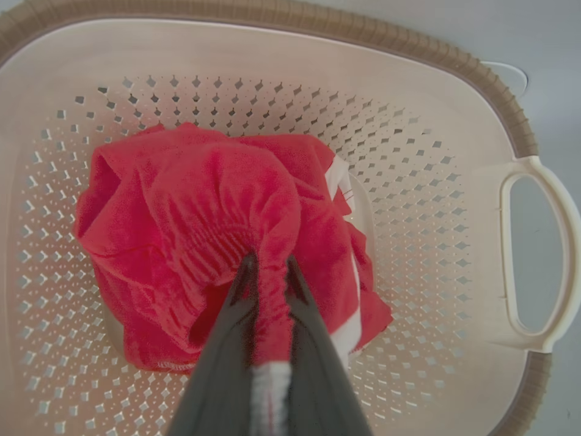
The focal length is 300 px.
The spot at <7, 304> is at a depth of 6 in.
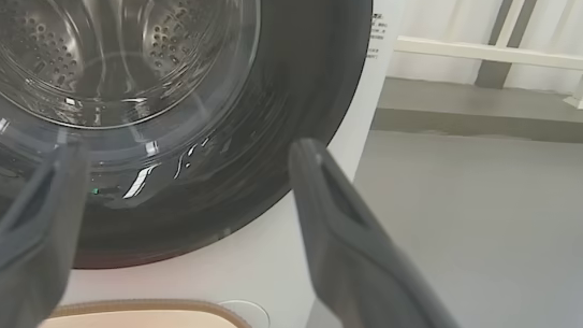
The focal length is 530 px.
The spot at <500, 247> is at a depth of 45 in.
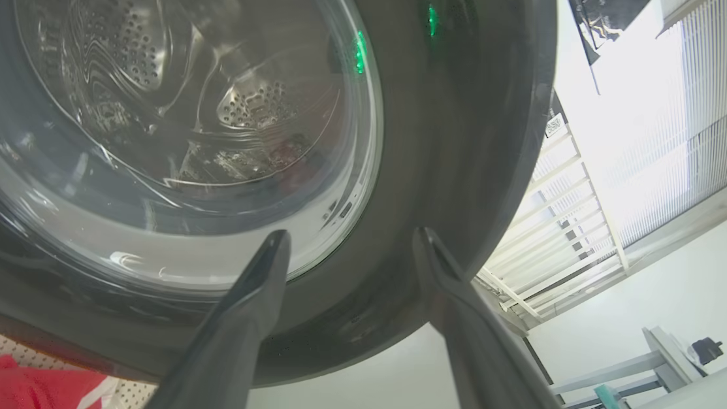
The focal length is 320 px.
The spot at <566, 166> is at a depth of 64 in.
